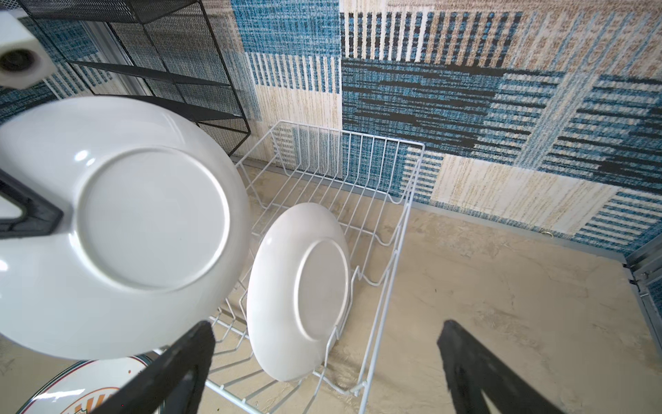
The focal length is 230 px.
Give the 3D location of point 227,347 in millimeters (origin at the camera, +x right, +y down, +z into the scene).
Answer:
(-150, 200, 347)

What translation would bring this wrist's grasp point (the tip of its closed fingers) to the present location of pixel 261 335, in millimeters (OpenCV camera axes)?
(-62, 66, 127)

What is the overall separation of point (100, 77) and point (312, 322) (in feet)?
2.684

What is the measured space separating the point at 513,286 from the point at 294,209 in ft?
1.227

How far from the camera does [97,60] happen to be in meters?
0.608

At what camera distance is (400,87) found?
0.405m

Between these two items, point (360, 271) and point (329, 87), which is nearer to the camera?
point (360, 271)

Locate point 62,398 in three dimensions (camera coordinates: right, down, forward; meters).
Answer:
(-0.352, 0.241, 0.308)

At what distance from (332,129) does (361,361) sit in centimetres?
40.5

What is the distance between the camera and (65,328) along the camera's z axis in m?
0.149

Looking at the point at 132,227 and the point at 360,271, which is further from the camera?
the point at 360,271

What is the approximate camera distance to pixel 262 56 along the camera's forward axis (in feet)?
1.557

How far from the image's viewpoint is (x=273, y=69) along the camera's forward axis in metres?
0.482

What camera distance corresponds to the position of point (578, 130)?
0.339 metres

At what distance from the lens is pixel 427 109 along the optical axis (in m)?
0.409

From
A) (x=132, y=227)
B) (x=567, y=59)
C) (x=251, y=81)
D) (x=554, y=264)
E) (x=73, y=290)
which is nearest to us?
(x=73, y=290)

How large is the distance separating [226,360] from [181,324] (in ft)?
0.626

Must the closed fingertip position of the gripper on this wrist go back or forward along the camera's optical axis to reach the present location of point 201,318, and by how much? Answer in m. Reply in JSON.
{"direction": "forward", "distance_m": 0.110}

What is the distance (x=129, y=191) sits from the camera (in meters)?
0.180

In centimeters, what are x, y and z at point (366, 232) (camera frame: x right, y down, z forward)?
(7.7, 5.1, 46.2)

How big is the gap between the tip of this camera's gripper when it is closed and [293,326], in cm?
16.3

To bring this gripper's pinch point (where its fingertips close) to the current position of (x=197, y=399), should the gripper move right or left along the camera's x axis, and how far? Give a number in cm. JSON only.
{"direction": "left", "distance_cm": 4.6}

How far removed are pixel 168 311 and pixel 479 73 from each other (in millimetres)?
468

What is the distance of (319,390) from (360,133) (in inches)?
16.43

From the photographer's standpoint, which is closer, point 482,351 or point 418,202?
point 482,351

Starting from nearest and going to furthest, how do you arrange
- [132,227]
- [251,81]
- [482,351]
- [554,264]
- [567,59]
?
[482,351], [132,227], [567,59], [554,264], [251,81]

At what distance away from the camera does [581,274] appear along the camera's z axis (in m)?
0.382
